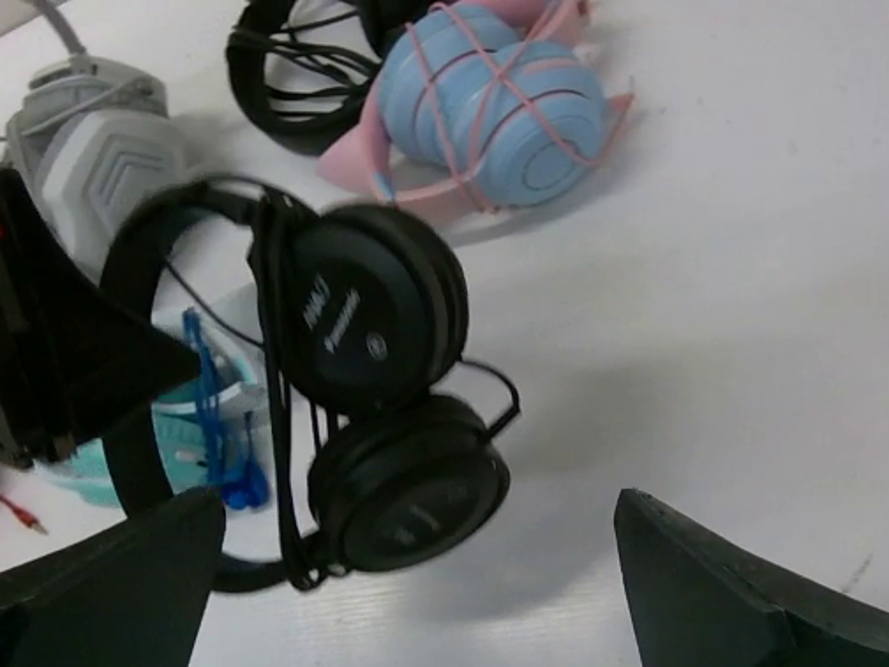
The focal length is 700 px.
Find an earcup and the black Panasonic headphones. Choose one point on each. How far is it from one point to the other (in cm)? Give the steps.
Earcup: at (404, 484), depth ≈ 22.5 cm
Black Panasonic headphones: at (362, 290), depth ≈ 21.5 cm
Offset across the image ≈ 6.2 cm
Depth offset = 22.5 - 21.5 = 1.0 cm
Distance = √(offset across the image² + depth offset²) = √(6.2² + 1.0²) = 6.3 cm
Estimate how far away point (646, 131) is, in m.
0.390
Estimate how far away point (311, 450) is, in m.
0.411
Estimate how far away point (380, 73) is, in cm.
39.2
